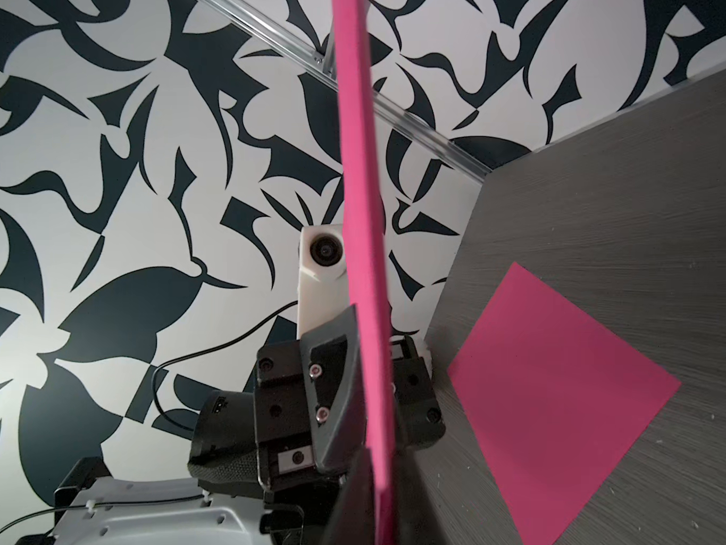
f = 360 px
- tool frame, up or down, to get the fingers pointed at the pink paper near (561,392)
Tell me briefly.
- Move the gripper down.
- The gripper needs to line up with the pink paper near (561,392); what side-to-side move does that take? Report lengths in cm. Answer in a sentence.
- The arm's lateral step to align the jaws with the pink paper near (561,392) is 18.1 centimeters to the right.
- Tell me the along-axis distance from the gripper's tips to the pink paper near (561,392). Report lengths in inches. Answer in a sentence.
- Ignoring sideways offset, the pink paper near (561,392) is ahead of the fingertips along the tool axis by 9.0 inches.
